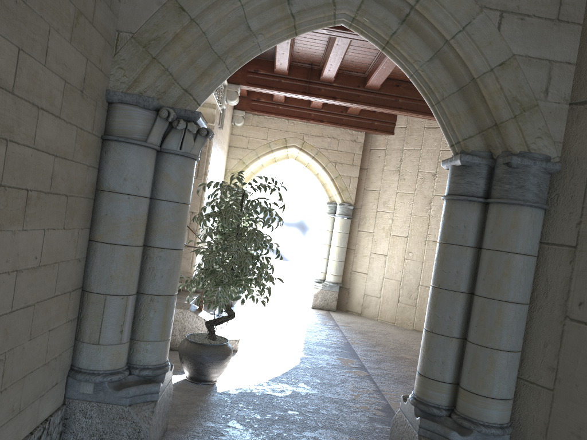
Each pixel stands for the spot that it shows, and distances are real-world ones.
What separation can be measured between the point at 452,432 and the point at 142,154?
1944 millimetres

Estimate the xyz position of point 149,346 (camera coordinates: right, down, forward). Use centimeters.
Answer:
(-70, 50, 249)

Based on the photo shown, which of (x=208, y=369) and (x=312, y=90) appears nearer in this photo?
(x=208, y=369)

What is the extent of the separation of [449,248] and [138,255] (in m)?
1.54

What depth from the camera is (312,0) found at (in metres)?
2.47

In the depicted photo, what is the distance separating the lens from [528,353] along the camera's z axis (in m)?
2.50

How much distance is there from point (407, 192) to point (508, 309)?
5.59m

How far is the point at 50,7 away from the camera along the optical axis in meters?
1.65

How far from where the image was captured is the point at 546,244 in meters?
2.49

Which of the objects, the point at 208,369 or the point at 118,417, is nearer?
the point at 118,417

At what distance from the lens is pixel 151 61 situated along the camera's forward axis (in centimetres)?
230

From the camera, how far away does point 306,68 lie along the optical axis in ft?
21.2

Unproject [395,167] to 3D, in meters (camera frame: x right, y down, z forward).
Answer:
(1.60, -1.20, 8.00)

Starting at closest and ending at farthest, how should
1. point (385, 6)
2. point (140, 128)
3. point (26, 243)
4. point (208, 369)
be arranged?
1. point (26, 243)
2. point (140, 128)
3. point (385, 6)
4. point (208, 369)

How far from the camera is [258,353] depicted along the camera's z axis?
4879mm

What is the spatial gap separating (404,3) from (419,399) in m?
1.96

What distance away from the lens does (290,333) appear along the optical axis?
605 cm

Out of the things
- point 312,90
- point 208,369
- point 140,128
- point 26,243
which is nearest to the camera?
point 26,243

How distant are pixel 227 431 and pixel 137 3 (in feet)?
7.65

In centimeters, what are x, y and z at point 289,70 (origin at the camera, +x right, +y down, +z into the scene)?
(-5, -220, 646)

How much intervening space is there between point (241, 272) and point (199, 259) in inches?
116

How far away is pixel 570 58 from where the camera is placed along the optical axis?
94.1 inches
